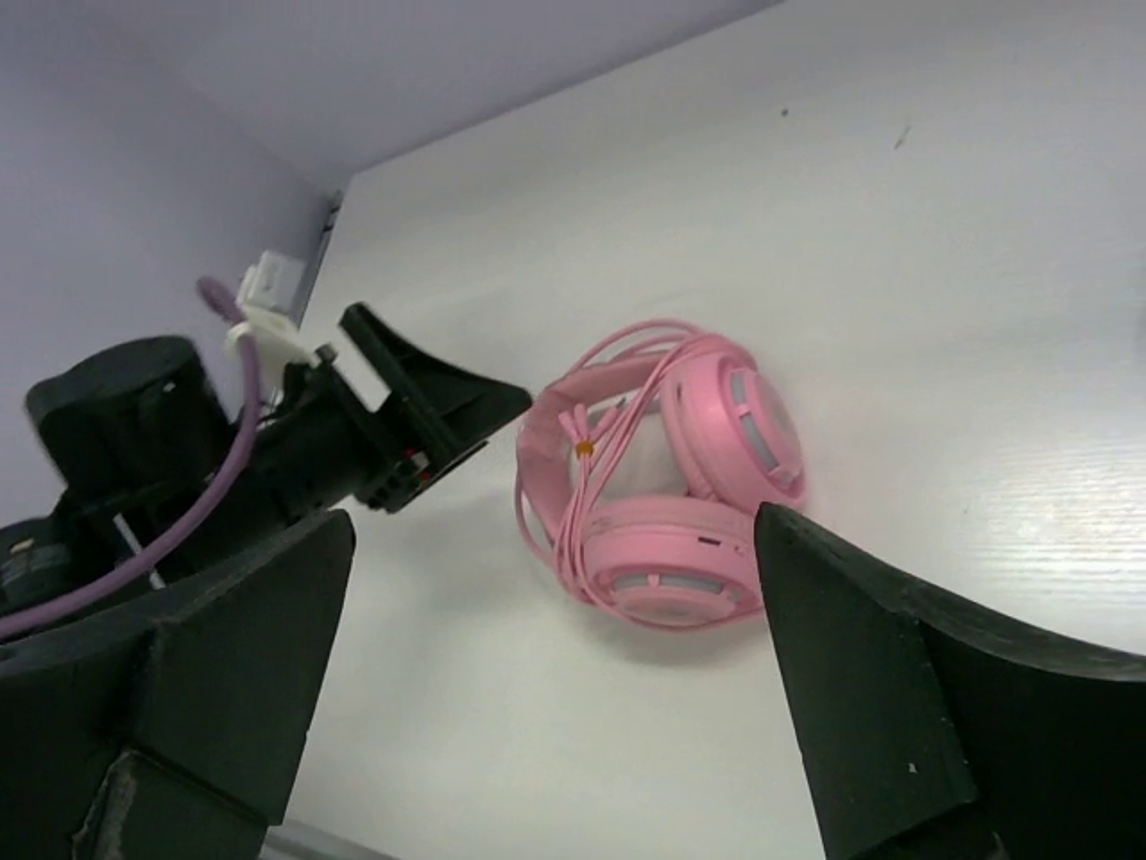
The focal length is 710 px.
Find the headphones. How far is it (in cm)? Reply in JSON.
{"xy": [667, 563], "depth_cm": 34.0}
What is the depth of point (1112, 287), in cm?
37.1
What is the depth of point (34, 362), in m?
0.653
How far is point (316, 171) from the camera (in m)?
0.907
